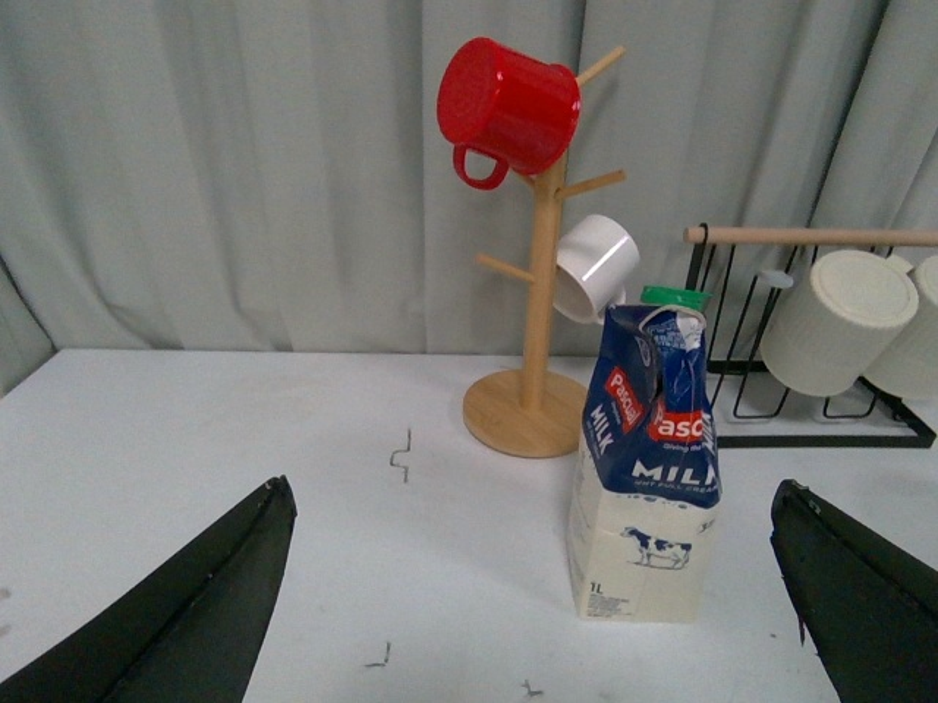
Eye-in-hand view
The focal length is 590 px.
measured fingertip distance to the red cup = 0.303 m
